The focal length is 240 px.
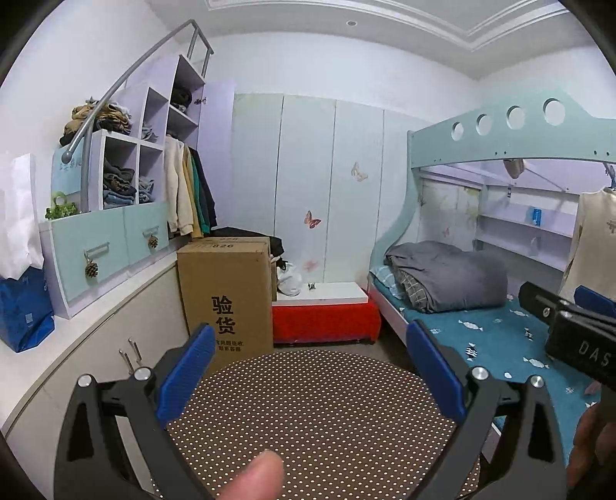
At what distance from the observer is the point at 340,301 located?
1612mm

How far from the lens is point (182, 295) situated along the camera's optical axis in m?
1.055

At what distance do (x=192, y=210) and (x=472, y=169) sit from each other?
187.8cm

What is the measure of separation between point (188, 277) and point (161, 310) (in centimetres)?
22.7

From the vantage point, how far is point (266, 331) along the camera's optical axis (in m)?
1.179

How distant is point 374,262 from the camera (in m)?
1.863

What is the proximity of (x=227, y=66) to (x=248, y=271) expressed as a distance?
5.400 feet

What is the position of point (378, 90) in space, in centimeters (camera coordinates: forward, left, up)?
(153.4, -56.3, 137.1)

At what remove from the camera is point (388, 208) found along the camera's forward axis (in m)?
1.788

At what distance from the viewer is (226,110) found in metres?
1.395

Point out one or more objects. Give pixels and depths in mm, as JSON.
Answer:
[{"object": "cardboard box", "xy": [227, 292], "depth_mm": 1077}, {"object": "round dotted table", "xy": [316, 415], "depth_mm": 365}]

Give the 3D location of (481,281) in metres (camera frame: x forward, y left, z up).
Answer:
(1.278, -1.149, -0.167)

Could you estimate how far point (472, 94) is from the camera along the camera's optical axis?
5.142ft

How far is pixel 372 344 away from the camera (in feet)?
5.523

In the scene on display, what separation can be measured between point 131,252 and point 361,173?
62.53 inches

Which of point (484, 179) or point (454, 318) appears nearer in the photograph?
point (454, 318)

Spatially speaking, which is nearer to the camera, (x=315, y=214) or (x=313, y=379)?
(x=313, y=379)
